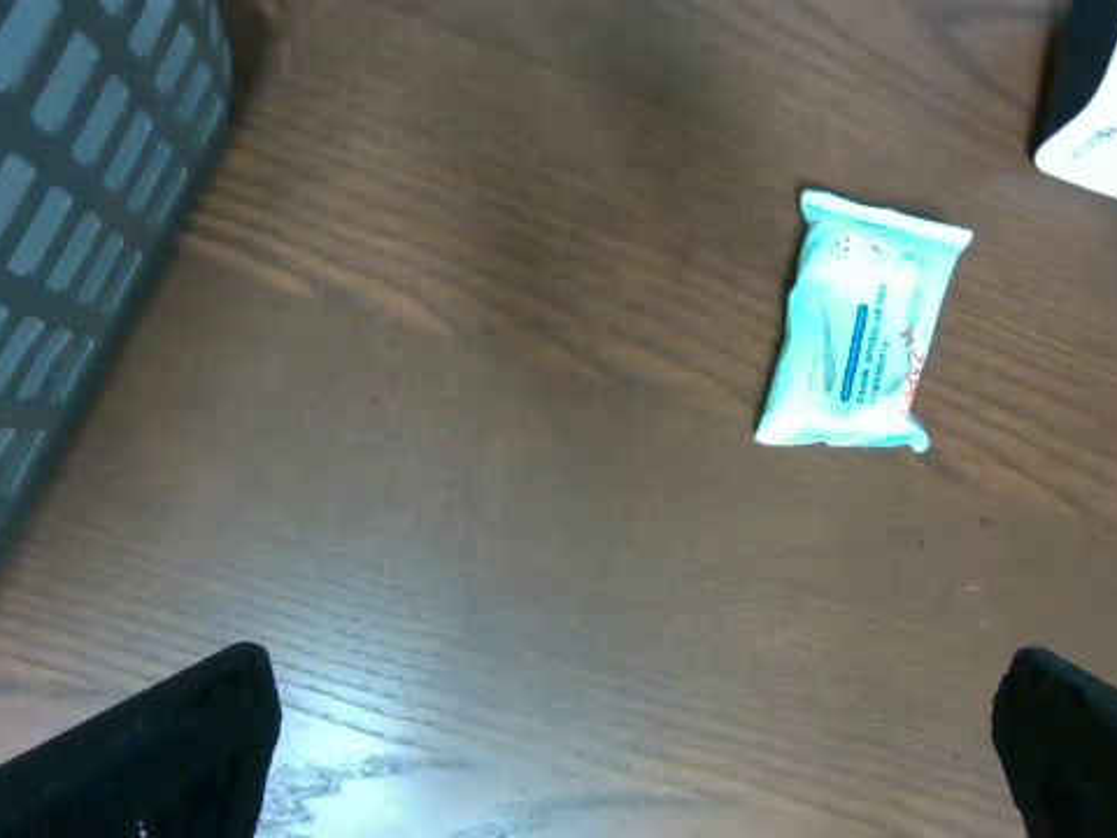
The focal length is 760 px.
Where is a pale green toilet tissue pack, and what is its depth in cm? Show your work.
Location: (883, 254)
Opposite edges: (843, 444), (887, 211)
Size in the image = √((887 - 843)² + (444 - 211)²) = 237 px
Physical size ≈ 11.9 cm
Depth = focal length · physical size / size in the image = 760 · 11.9 / 237 = 38.2 cm
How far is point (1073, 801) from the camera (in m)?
0.081
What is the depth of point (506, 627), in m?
0.346
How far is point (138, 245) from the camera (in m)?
0.274
